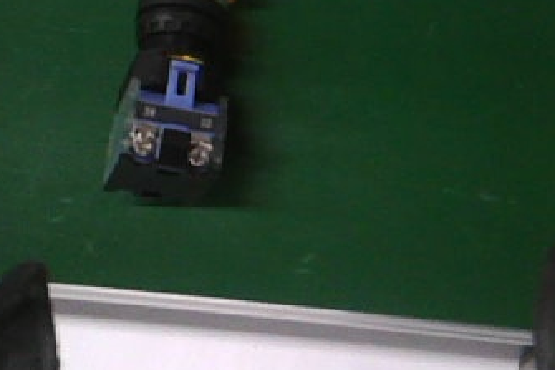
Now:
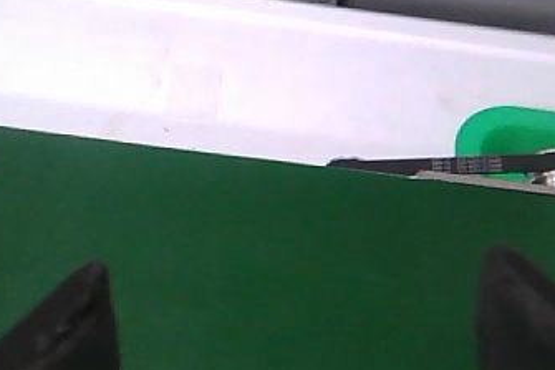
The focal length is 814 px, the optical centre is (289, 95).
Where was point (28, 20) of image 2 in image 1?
out of view
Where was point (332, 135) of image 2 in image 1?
out of view
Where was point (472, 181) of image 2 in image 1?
out of view
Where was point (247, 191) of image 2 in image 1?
out of view
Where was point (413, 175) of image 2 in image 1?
out of view
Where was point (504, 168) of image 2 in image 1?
out of view
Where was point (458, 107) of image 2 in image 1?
out of view
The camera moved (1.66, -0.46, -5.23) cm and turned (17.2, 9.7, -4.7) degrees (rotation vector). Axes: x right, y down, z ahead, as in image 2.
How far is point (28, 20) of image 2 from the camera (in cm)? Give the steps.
Match in image 1: out of view, so can't triangulate
Estimated depth ≈ 49.5 cm
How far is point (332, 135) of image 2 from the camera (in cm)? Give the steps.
Match in image 1: out of view, so can't triangulate
Estimated depth ≈ 45.7 cm
